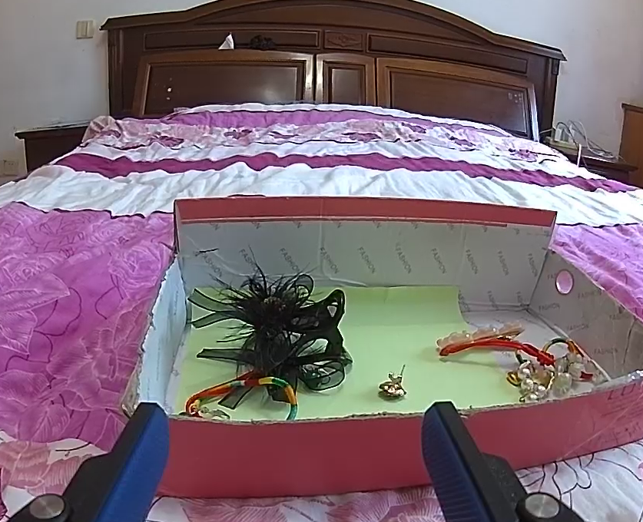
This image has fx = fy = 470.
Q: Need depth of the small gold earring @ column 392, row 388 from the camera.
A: About 24.6cm.
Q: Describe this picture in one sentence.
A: An open pinkish-red cardboard box holding a black feathery ornament and some small jewelry sits on a bed with purple and white floral bedding, with two gripper fingers in front of it.
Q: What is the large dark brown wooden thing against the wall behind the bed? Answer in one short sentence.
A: It is the bed's headboard.
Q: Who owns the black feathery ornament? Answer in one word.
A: Unknown
